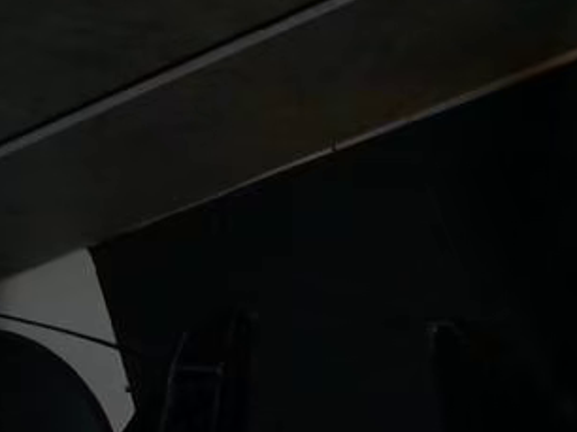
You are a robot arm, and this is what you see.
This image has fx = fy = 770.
Distance of point (427, 178) from camera < 130 centimetres?
Yes.
Which one is more in the foreground, point (349, 108) or point (10, 297)?
Point (349, 108).
What's the depth of point (214, 242) in this frame?
Around 70.4 centimetres.
please estimate depth for point (227, 72)
Around 39.3 centimetres.
